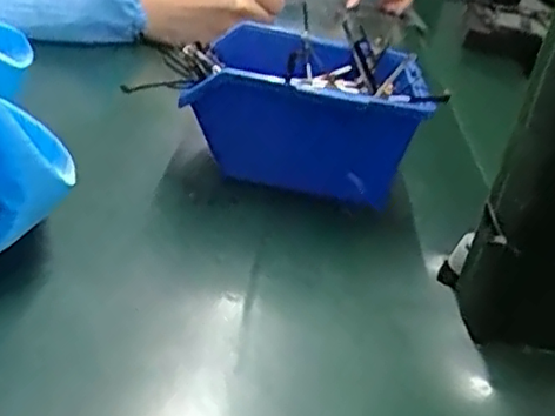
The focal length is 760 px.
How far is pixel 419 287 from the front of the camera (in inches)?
13.14

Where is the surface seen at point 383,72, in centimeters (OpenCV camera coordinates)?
(6.4, -8.2, 46.1)

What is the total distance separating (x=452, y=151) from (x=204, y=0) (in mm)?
234

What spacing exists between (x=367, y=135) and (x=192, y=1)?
0.979ft

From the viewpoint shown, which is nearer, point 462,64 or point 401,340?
point 401,340

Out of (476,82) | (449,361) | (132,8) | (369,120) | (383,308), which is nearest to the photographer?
(449,361)

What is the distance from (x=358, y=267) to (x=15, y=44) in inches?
7.11

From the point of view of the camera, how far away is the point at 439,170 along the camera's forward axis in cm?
59.3

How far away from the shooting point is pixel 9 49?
30.3 centimetres

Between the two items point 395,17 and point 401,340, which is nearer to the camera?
point 401,340

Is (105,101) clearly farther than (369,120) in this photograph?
Yes

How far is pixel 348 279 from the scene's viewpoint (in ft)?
1.148

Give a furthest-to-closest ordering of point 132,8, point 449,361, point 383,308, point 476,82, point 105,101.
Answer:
point 476,82
point 132,8
point 105,101
point 383,308
point 449,361

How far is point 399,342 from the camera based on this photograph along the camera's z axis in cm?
30.9

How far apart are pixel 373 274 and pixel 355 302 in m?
0.020

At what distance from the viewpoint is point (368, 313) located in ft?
1.068

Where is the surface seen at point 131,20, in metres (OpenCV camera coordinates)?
(-0.112, -0.143, 0.576)

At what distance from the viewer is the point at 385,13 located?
0.950 metres

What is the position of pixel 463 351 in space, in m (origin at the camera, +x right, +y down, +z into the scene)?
(0.071, 0.055, 0.289)

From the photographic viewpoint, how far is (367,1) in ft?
3.098

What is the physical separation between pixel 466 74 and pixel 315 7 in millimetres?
211

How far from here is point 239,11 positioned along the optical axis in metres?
0.603
